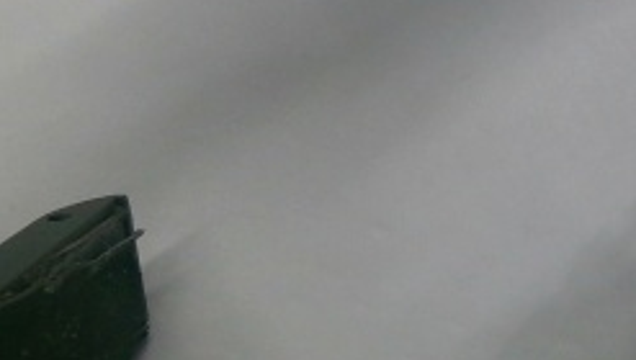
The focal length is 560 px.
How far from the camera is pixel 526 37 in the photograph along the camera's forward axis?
0.12 metres

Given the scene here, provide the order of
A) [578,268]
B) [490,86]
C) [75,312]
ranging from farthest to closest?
[490,86], [578,268], [75,312]

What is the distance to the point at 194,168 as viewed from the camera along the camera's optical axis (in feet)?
0.37

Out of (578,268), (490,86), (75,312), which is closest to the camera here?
(75,312)

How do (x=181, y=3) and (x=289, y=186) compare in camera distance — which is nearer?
(x=289, y=186)

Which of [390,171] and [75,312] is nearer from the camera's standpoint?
[75,312]

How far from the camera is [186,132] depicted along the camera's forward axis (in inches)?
4.59

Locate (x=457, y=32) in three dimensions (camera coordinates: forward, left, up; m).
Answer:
(0.124, -0.031, 0.032)

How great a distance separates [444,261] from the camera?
99mm

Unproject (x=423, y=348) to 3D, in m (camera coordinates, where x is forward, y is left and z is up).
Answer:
(0.092, -0.018, -0.029)

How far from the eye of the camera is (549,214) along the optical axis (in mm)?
101

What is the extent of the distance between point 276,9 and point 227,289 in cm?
6.5

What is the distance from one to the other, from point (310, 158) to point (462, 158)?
0.098 ft

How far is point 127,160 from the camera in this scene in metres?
0.11

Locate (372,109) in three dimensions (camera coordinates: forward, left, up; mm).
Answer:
(116, -11, 14)

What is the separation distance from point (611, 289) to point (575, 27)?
0.200 feet

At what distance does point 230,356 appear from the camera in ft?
0.31

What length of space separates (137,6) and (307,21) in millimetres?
38

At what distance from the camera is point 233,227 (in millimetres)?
106

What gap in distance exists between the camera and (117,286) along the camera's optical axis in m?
0.08

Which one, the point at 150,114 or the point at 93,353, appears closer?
the point at 93,353

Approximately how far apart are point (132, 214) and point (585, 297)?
8.4 cm
